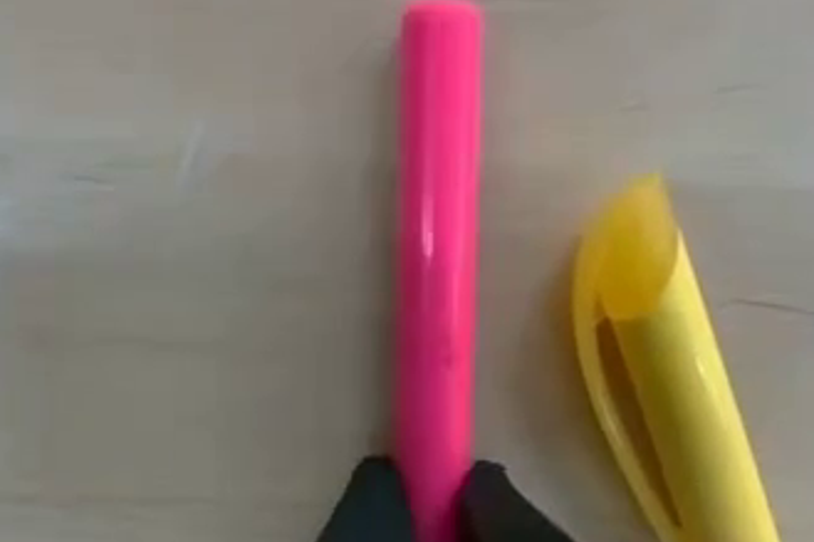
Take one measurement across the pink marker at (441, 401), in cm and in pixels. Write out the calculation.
Actual size ≈ 1.0 cm
Edges: (392, 401), (471, 402)
Size in pixels = √((471 - 392)² + (402 - 401)²) = 79 px
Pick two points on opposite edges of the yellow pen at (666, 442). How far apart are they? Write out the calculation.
Actual size ≈ 1.7 cm
Edges: (615, 459), (742, 417)
Size in pixels = √((742 - 615)² + (459 - 417)²) = 134 px
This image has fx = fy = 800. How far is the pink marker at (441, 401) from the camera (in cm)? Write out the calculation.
Depth = focal length · actual size / size in pixels = 800 · 1.0 / 79 = 10.1 cm
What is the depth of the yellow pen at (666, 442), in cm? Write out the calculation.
Depth = focal length · actual size / size in pixels = 800 · 1.7 / 134 = 10.1 cm
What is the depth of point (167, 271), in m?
0.101
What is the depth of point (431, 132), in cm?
9.2
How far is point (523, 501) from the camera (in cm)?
9.1
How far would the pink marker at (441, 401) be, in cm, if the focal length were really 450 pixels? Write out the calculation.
Depth = focal length · actual size / size in pixels = 450 · 1.0 / 79 = 5.7 cm
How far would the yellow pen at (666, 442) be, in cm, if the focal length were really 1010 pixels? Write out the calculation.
Depth = focal length · actual size / size in pixels = 1010 · 1.7 / 134 = 12.8 cm
